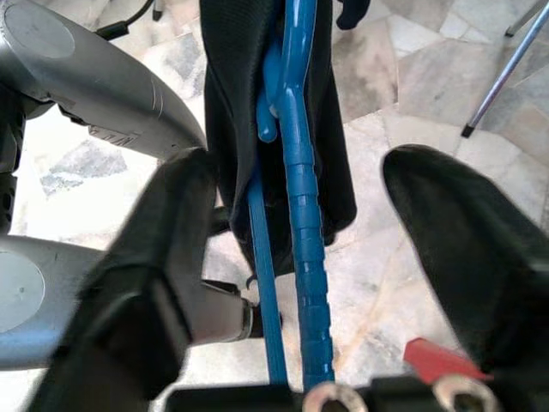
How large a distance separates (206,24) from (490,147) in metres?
0.902

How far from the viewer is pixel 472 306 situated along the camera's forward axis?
0.222 feet

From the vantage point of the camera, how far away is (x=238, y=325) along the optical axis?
0.488m

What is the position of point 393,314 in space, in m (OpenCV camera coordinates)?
(0.253, 0.243, 0.733)

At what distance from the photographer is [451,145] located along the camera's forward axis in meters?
0.842

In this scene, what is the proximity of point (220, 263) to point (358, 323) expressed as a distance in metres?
0.325

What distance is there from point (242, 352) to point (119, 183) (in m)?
0.517

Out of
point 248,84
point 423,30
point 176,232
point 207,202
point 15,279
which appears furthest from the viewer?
point 423,30

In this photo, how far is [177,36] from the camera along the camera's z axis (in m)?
0.964

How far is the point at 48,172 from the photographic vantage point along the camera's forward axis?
2.965 ft

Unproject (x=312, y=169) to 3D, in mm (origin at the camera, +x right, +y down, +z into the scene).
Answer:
(12, -10, 108)

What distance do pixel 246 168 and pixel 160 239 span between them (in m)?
0.063

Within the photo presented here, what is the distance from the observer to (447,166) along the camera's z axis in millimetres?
78

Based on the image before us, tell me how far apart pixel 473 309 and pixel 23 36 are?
0.323 metres

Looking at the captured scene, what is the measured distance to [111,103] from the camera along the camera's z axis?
12.24 inches

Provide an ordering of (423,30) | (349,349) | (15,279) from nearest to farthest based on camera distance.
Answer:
(15,279), (349,349), (423,30)

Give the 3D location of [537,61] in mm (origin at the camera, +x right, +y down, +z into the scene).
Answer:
(670, -354, 878)

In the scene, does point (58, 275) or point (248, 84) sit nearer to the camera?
point (248, 84)

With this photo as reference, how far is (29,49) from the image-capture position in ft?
0.833

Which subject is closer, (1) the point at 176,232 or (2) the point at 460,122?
(1) the point at 176,232

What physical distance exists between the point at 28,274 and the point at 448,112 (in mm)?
912

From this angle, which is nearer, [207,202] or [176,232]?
[176,232]

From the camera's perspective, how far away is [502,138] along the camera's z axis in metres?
0.841
